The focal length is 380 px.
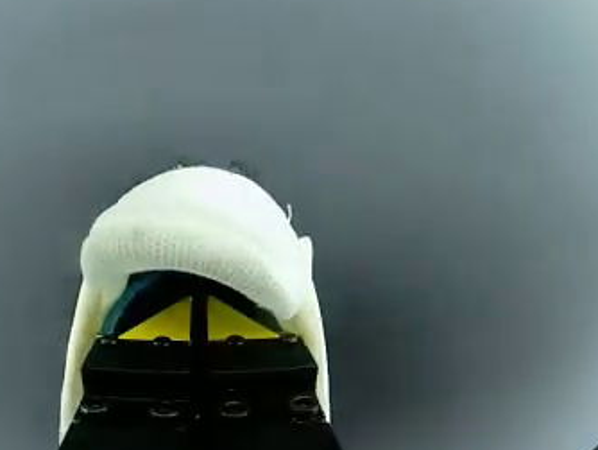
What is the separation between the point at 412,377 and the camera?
19.5 centimetres

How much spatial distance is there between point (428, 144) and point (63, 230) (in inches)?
8.19

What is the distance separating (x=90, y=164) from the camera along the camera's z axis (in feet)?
0.565

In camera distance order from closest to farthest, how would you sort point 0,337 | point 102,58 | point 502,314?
point 0,337 → point 102,58 → point 502,314

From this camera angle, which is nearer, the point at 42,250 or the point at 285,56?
the point at 42,250

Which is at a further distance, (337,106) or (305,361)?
(337,106)

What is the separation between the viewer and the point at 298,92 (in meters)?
0.199

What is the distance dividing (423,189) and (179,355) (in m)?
0.168

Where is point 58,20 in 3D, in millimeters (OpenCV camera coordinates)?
(-146, -125, 174)

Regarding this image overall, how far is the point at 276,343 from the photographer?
9.2cm

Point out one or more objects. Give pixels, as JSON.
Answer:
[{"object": "white low-top sneaker", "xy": [194, 226]}]

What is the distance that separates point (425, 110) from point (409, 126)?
17mm

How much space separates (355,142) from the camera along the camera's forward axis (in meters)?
0.202

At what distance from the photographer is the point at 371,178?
202 millimetres

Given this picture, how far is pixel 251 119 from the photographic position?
0.630 ft

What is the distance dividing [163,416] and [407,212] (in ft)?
0.548

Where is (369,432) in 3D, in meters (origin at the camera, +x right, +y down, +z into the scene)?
(0.046, 0.116, 0.188)

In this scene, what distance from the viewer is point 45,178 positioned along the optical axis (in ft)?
0.544
